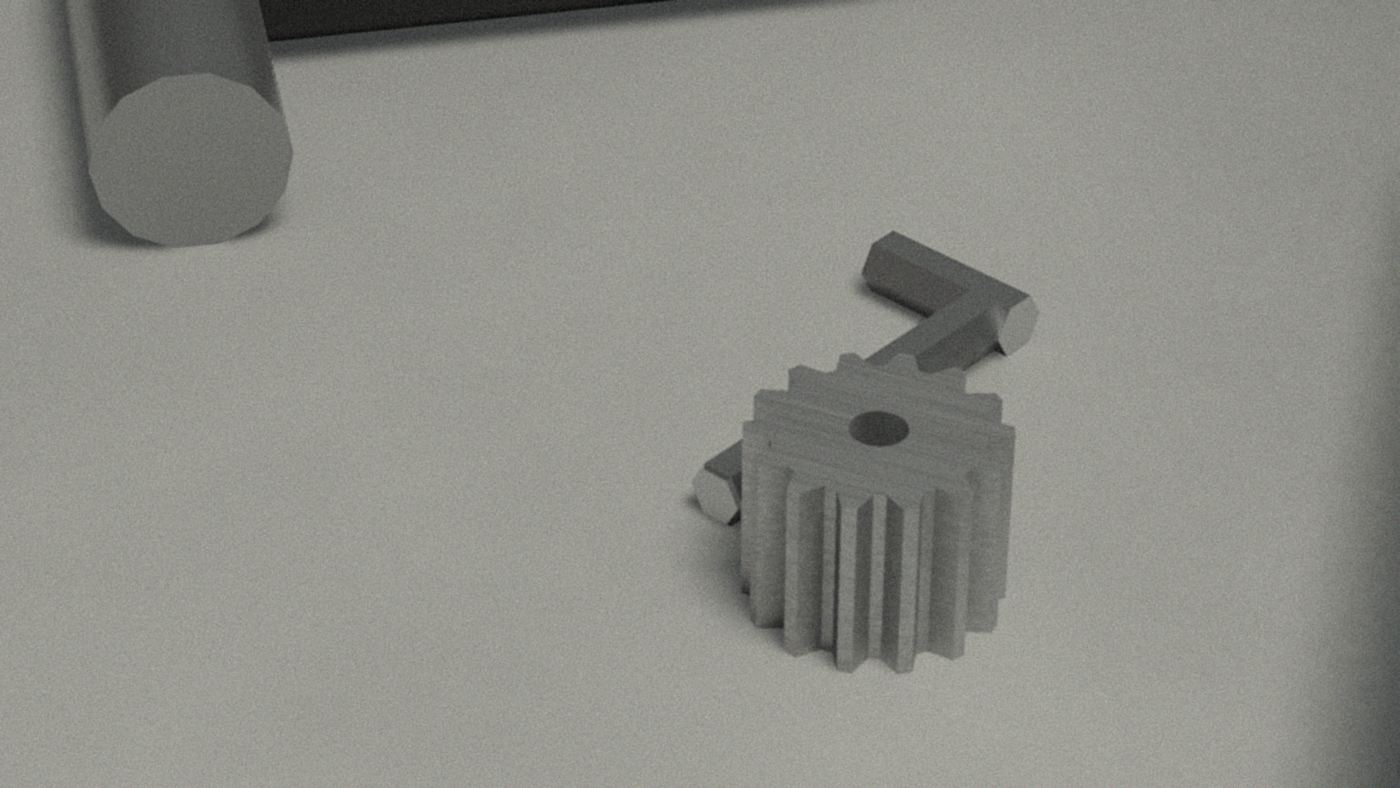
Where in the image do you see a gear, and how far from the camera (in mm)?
(876, 511), 396 mm

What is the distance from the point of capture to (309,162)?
0.50 meters

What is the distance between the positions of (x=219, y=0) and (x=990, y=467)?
0.472 feet

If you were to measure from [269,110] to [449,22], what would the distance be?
58 mm

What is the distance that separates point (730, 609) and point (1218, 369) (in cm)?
8.0

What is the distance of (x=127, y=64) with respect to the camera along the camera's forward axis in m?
0.47

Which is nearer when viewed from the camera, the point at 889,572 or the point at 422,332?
the point at 889,572

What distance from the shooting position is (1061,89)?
0.51 m

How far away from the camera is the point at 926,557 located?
1.315 feet

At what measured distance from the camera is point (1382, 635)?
0.41 metres

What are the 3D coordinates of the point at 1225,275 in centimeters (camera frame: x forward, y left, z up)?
(47.3, -7.0, 1.6)

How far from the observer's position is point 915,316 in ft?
1.53

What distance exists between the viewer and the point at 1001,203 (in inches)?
19.22

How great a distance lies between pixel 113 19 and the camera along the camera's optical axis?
0.48m

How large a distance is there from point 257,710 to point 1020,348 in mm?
116

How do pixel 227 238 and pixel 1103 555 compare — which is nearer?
pixel 1103 555

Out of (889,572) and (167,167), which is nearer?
(889,572)

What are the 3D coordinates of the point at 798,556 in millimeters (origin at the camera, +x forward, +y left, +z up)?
(400, -11, -18)
